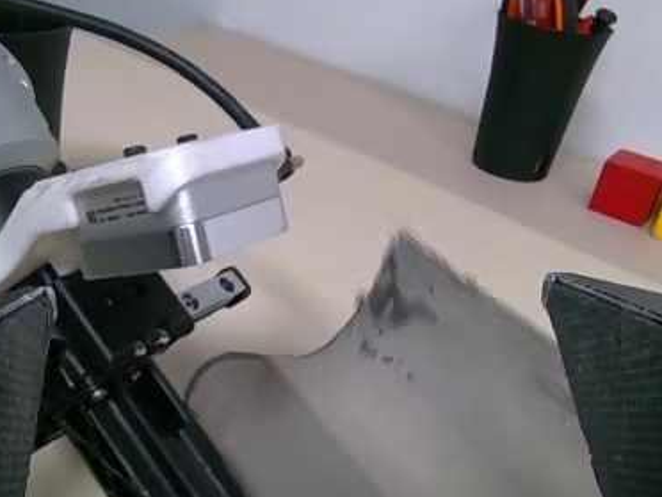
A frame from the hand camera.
### How far away from the viewer does the surface at (593, 173) sit, in cm? Round it.
~62cm

### How far away from the viewer does the surface at (641, 462) sit, in cm? Round it.
~8cm

### How far away from the viewer does the surface at (641, 371) sit, in cm? Round it.
~9cm

### How far away from the viewer does the surface at (559, 218) sit, in cm? Round it.
~54cm

### How far away from the viewer does the surface at (228, 0) sit, in cm? Round it.
~84cm

### How far away from the viewer does the surface at (516, 219) sit, in cm? Round it.
~52cm

### Measure how far the surface at (641, 371) and the surface at (516, 219) are from each other. [cm] Round it.
~45cm

